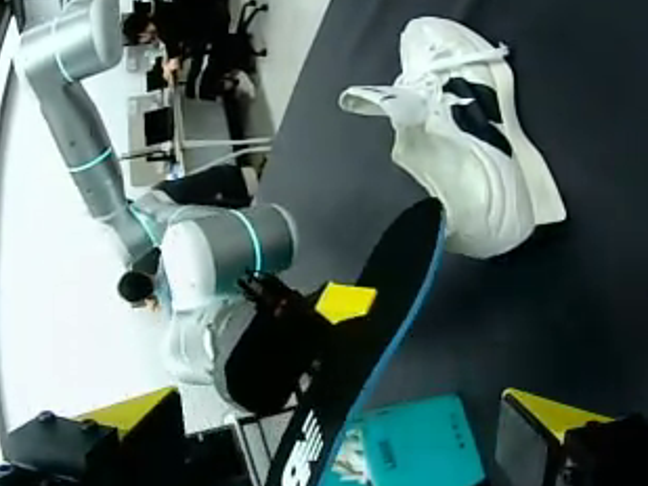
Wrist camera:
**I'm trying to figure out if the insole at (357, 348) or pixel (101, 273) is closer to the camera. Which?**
The insole at (357, 348).

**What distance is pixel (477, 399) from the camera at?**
Approx. 517 mm.

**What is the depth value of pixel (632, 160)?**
Approx. 297 mm.

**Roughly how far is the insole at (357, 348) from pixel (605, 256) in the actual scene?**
Approx. 242 mm.

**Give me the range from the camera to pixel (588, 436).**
Approx. 67 mm.

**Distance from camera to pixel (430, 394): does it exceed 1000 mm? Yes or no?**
No.

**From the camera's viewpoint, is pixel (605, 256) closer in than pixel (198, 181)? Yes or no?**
Yes.

